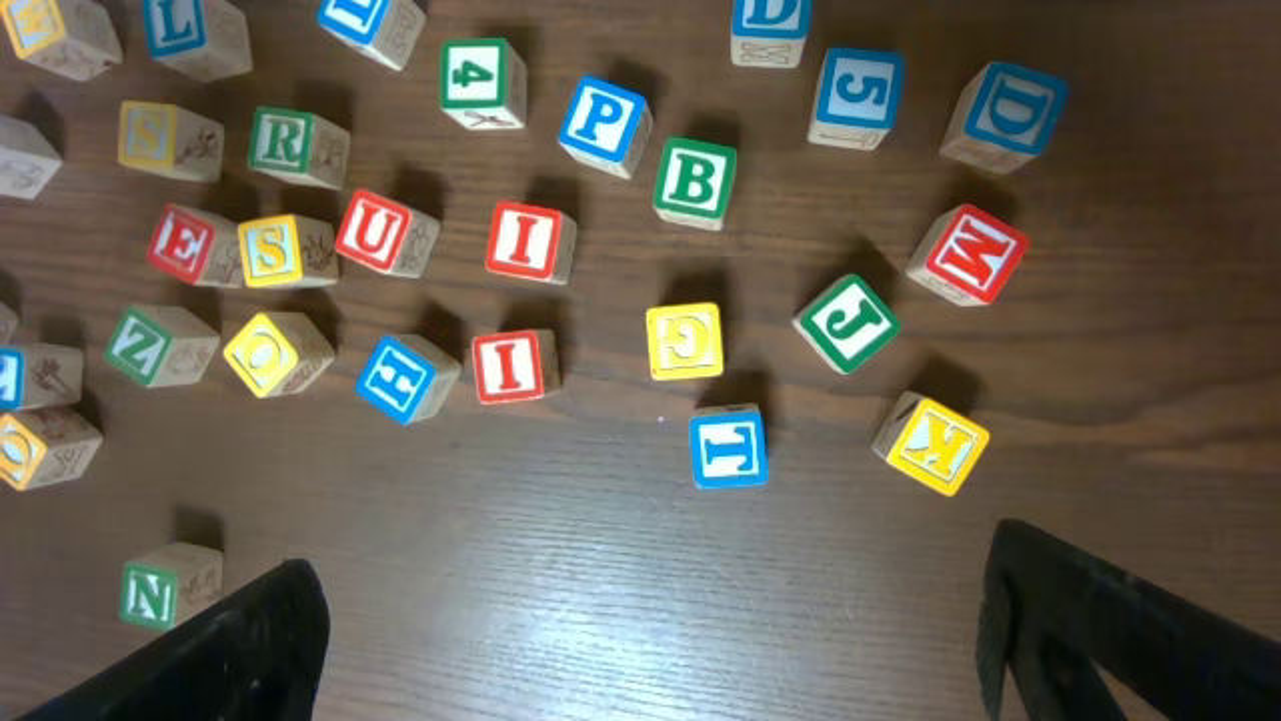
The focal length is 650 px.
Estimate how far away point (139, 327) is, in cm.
31.0
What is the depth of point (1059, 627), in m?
0.078
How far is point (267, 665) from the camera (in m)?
0.081
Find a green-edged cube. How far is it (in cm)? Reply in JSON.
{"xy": [847, 323], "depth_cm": 25.9}
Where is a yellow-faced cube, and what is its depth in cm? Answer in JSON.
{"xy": [683, 327], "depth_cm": 27.0}
